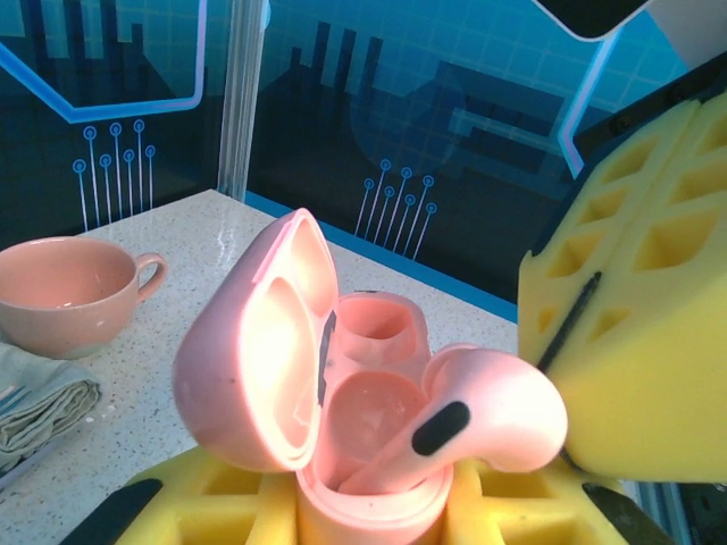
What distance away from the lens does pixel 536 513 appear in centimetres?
6.0

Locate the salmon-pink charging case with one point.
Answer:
(361, 455)

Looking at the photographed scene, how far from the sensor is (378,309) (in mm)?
94

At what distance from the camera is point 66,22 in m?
0.465

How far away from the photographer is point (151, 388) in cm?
39.7

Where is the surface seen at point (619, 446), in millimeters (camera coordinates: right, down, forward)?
(34, 23, 58)

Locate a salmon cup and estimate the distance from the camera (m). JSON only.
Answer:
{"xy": [68, 308], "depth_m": 0.348}

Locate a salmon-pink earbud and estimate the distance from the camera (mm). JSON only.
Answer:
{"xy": [483, 407], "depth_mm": 54}

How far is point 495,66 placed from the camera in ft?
1.908

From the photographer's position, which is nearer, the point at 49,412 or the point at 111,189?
the point at 49,412

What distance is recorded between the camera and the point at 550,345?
6.5cm

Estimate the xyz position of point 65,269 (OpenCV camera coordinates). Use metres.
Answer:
(-0.289, -0.002, 0.425)

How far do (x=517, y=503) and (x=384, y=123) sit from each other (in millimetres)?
661

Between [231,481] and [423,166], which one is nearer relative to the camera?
[231,481]

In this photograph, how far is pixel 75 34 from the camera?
47.8 cm

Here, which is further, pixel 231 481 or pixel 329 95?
pixel 329 95

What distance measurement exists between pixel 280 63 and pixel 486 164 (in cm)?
36.2

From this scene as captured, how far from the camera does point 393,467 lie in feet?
0.198

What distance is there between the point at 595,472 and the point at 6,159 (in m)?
0.594

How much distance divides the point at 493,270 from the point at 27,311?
1.910ft
